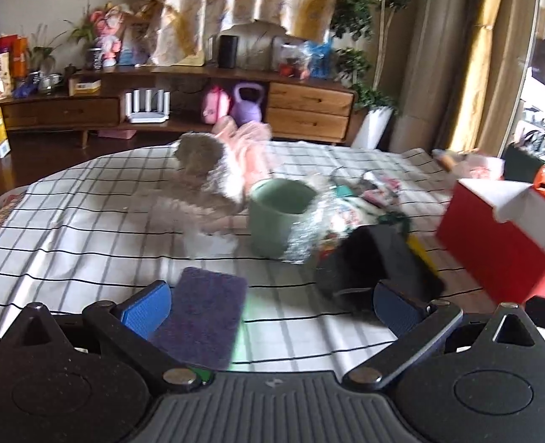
> Please tell me the depth of the green mug at (280, 218) as seen from the camera.
~0.340 meters.
> Need depth of the spot at pixel (202, 117) from the camera.
~1.734 meters.
> need distance the spot at pixel (245, 114) to the sponge at (202, 313)
~1.618 meters.
> The mask at (373, 268) and the sponge at (202, 313): which one is nearer to the camera?
The sponge.
> Check whether the spot at pixel (246, 367) lies at a greater depth than the spot at pixel (188, 41). Reply YES or NO.
NO.
